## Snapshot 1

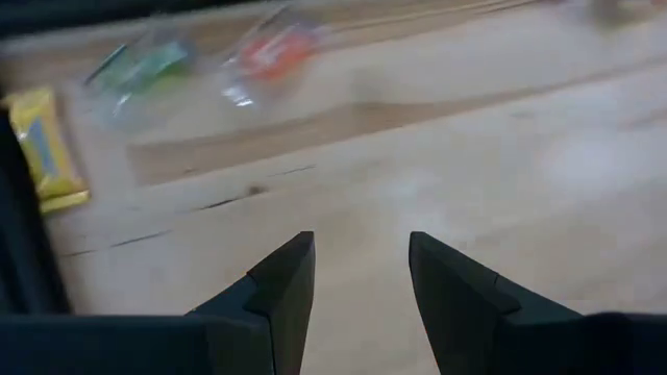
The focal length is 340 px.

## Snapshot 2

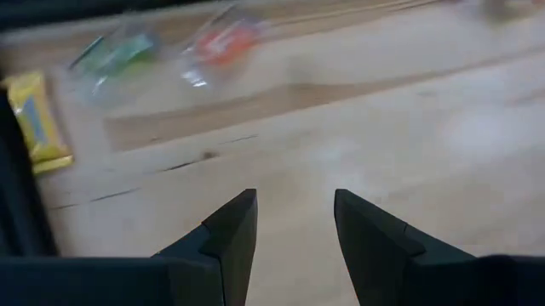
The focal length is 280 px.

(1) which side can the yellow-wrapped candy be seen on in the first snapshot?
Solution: left
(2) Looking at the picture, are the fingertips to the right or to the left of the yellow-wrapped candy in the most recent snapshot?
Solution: right
